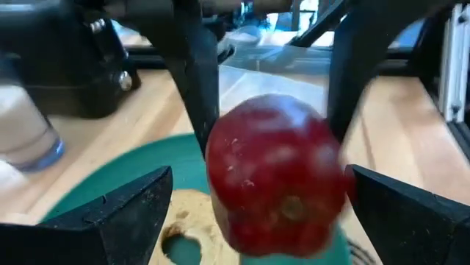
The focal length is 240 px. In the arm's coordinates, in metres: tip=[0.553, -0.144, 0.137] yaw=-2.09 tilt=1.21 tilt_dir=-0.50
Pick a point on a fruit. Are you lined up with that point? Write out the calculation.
Fruit: pixel (281, 183)
Spot straight below the gripper: (259, 176)
Gap right in the image: about 0.007 m
Gap up in the image: about -0.018 m
Image right, in the arm's axes = (cos(yaw), sin(yaw)) = (cos(-2.09), sin(-2.09)) = (-0.496, -0.868)
Image up, in the arm's axes = (-sin(yaw), cos(yaw)) = (0.868, -0.496)
Move = gap right * image right + gap up * image up = 0.007 * (-0.496, -0.868) + (-0.018) * (0.868, -0.496) = (-0.019, 0.003) m
New position = tip + move = (0.553, -0.144) + (-0.019, 0.003) = (0.534, -0.141) m
Distance to move = sqrt((-0.019)^2 + 0.003^2) = 0.019 m
Lined up (within 0.02 m)? 0.019 < 0.02, so yes
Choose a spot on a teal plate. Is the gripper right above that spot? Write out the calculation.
Teal plate: pixel (173, 152)
Spot straight below the gripper: (259, 176)
Gap right in the image: about -0.089 m
Gap up in the image: about 0.121 m
Image right, in the arm's axes = (cos(yaw), sin(yaw)) = (cos(-2.09), sin(-2.09)) = (-0.496, -0.868)
Image up, in the arm's axes = (-sin(yaw), cos(yaw)) = (0.868, -0.496)
Move = gap right * image right + gap up * image up = -0.089 * (-0.496, -0.868) + 0.121 * (0.868, -0.496) = (0.149, 0.017) m
New position = tip + move = (0.553, -0.144) + (0.149, 0.017) = (0.702, -0.127) m
Distance to move = sqrt(0.149^2 + 0.017^2) = 0.150 m
Lined up (within 0.02 m)? 0.150 >= 0.02, so no
